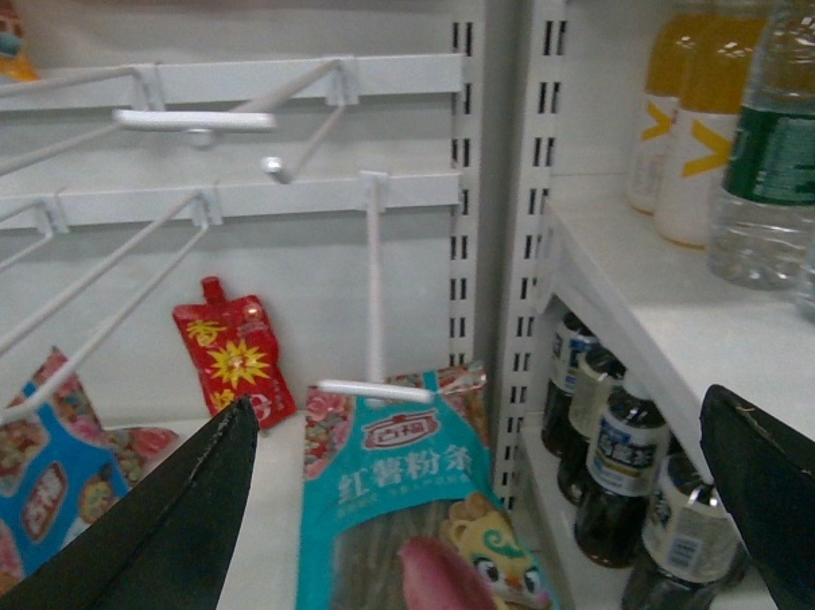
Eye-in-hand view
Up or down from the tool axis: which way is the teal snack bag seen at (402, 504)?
down
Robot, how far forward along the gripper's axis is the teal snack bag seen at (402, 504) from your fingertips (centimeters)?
around 23.0 centimeters
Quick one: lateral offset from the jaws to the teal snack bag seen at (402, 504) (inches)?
1.1 inches left
